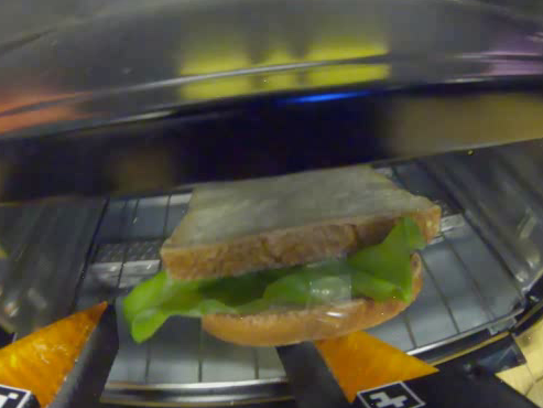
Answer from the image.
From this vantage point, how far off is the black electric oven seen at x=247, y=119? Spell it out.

seven centimetres

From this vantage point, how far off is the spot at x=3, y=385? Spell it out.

six centimetres

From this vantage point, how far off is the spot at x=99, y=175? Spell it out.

seven centimetres

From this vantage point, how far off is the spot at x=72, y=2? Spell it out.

thirty-seven centimetres

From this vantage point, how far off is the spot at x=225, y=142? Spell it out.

seven centimetres

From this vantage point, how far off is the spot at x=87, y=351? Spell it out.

ten centimetres

